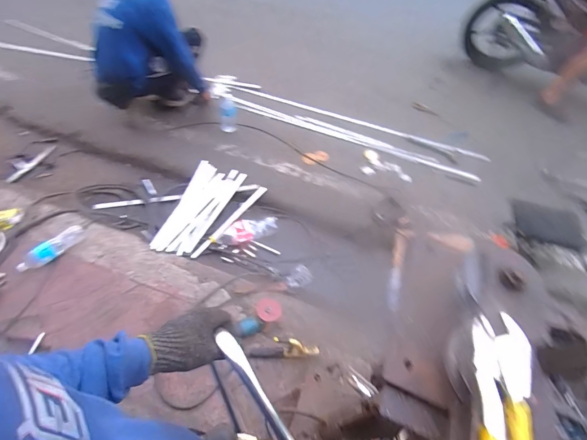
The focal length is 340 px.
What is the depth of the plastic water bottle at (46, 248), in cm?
144.8
